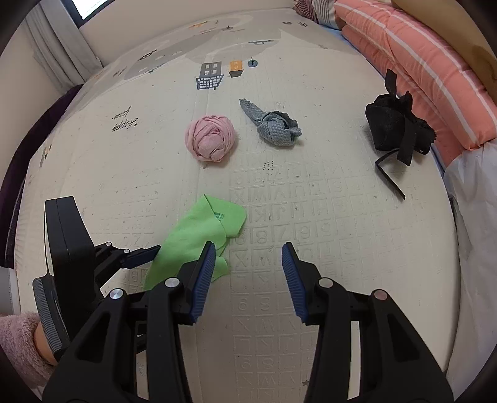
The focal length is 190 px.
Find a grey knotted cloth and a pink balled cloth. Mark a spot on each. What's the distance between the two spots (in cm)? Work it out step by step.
Grey knotted cloth: pixel (273, 126), depth ≈ 22.5 cm
Pink balled cloth: pixel (211, 141), depth ≈ 22.5 cm
Difference across the image ≈ 7.9 cm
Depth difference = 22.5 − 22.5 = 0.0 cm
Total distance = √(difference across the image² + depth difference²) = √(7.9² + 0.0²) = 7.9 cm
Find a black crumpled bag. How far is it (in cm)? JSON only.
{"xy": [394, 127], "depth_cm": 17.0}
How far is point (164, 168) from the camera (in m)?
0.268
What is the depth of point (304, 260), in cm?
19.1
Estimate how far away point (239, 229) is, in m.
0.215
